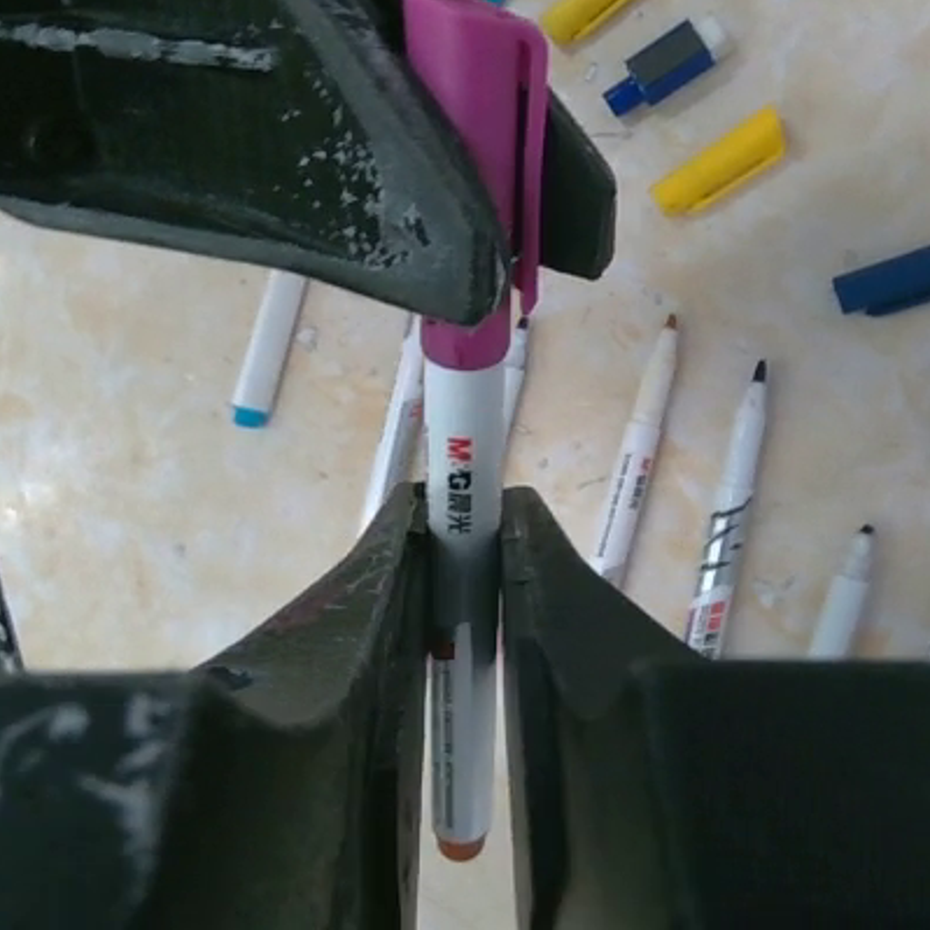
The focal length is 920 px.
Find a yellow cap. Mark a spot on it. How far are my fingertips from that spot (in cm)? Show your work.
Where the fingertips would meet: at (473, 502), depth ≈ 14.9 cm
Yellow cap: at (754, 148), depth ≈ 26.0 cm
Ahead = object depth - fingertip depth = 26.0 - 14.9 = 11.1 cm
Right of the fingertips ≈ 7.7 cm
Down from the fingertips ≈ -8.6 cm
Distance = √(ahead² + right² + down²) = √(11.1² + 7.7² + (-8.6)²) = 16.0 cm
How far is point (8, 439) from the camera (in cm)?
36.6
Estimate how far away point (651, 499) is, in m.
0.268
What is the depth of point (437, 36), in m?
0.091
